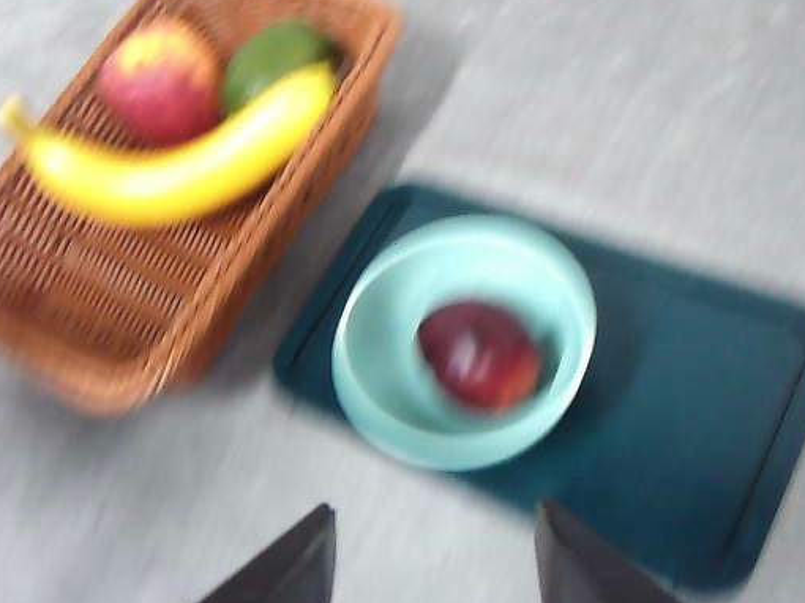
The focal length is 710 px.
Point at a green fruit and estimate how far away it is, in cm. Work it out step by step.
Location: (275, 59)
Opposite edges: (221, 85), (319, 32)
Apparent span = sqrt((319 - 221)^2 + (85 - 32)^2) = 111 px
Actual span ≈ 6.8 cm
Depth = focal length * actual span / apparent span = 710 * 6.8 / 111 = 43.5 cm
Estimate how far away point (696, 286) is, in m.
0.373
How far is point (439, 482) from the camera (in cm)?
36.4
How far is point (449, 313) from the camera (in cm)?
33.2
